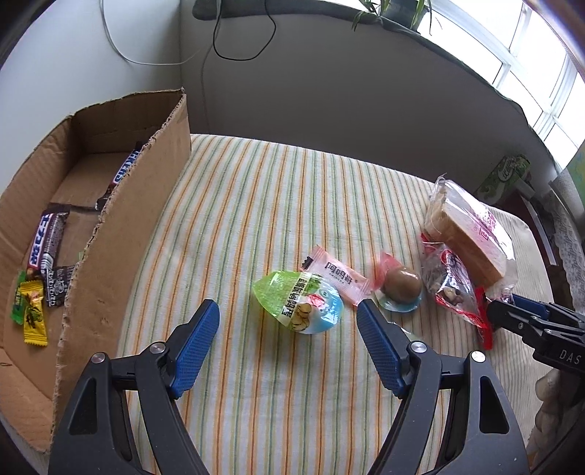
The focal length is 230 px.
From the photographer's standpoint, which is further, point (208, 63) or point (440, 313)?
point (208, 63)

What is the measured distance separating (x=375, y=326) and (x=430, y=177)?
30.38 inches

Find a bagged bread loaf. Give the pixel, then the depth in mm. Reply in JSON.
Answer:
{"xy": [471, 234], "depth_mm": 141}

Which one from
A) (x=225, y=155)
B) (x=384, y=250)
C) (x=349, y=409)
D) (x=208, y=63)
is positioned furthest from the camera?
(x=208, y=63)

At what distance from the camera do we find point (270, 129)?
0.563 m

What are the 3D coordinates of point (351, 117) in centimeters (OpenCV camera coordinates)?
(17.0, -33.2, 51.3)

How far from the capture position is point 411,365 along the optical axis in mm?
66

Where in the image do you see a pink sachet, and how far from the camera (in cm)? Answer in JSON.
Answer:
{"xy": [338, 273], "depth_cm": 13.8}

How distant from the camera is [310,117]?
0.527 metres

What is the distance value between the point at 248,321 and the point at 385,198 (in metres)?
0.157

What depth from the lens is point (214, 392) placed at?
0.310ft

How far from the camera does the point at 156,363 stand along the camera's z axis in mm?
61

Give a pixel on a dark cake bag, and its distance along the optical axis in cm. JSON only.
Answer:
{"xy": [451, 287], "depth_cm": 11.3}

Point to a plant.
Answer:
(398, 11)

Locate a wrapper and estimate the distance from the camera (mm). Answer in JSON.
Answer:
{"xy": [402, 287], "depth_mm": 132}

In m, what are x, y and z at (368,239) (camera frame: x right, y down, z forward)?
(0.060, -0.003, 0.162)

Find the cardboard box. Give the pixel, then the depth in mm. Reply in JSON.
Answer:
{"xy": [121, 234], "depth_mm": 88}

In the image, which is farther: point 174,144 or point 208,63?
point 208,63

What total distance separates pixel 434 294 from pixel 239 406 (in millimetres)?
128

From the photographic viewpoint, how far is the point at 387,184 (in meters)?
0.202

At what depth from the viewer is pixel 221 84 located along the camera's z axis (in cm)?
44.7

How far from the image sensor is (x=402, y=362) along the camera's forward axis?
0.213 feet

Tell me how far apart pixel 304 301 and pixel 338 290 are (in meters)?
0.032
